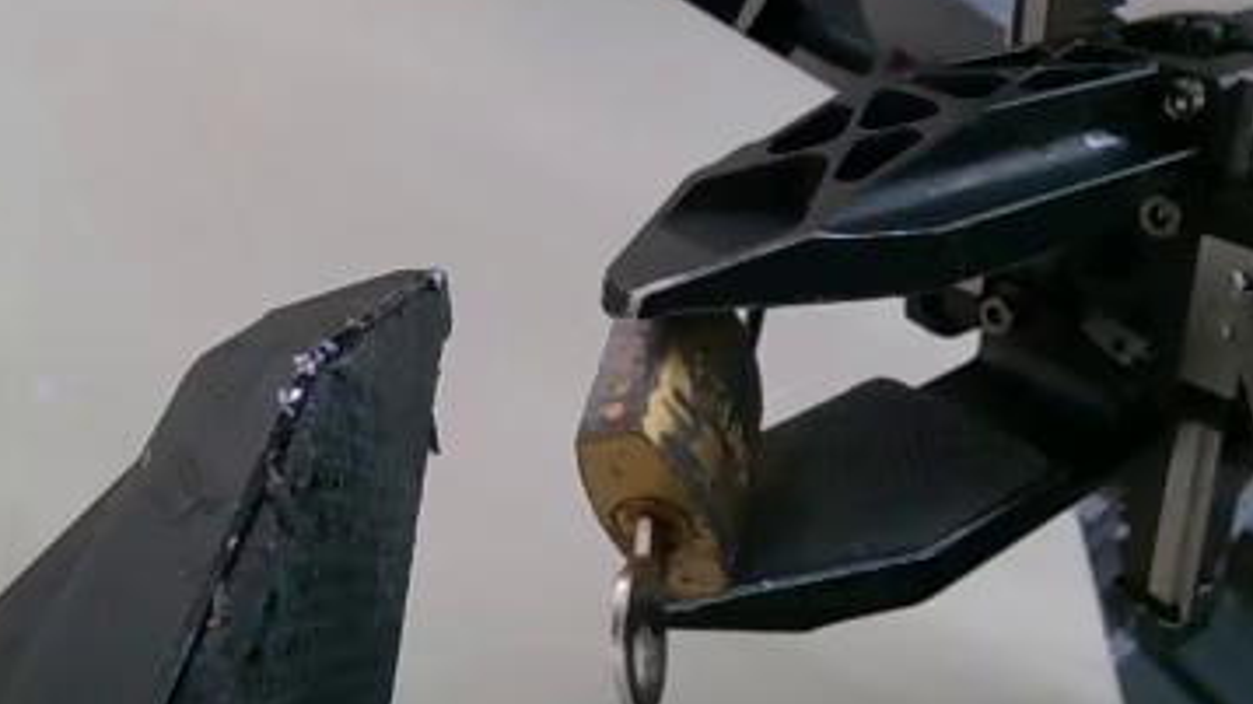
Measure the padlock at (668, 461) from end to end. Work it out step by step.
Physical size ≈ 2.5 cm
Opposite edges: (668, 320), (668, 597)
Apparent size = 597 - 320 = 277 px
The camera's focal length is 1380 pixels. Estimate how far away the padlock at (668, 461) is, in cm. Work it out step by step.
Distance from the camera = focal length * physical size / apparent size = 1380 * 2.5 / 277 = 12.5 cm
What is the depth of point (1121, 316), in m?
0.164
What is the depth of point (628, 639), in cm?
12.0
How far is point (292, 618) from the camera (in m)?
0.071
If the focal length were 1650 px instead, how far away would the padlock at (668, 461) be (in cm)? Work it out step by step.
Distance from the camera = focal length * physical size / apparent size = 1650 * 2.5 / 277 = 14.9 cm
